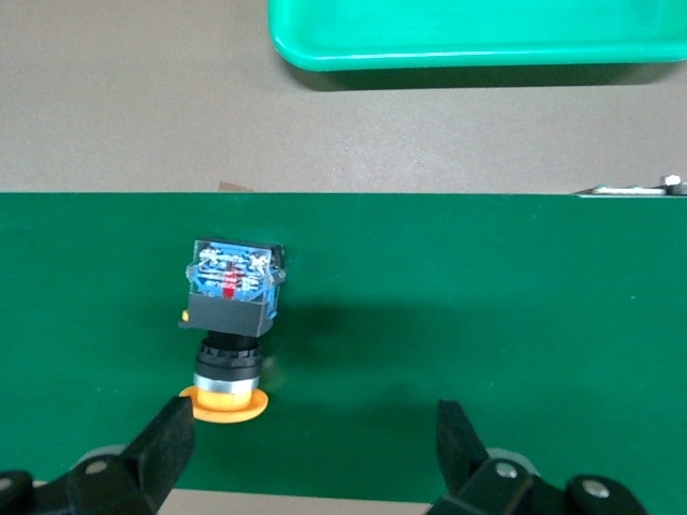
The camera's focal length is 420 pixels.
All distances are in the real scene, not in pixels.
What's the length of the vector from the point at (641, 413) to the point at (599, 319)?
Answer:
about 48 mm
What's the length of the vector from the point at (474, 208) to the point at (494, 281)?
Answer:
about 35 mm
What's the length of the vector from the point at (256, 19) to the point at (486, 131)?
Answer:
about 163 mm
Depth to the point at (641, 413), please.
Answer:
about 190 mm
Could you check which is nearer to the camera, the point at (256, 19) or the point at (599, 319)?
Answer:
the point at (599, 319)
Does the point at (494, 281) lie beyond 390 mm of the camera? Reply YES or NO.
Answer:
NO
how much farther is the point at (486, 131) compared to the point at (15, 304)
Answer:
about 45 mm
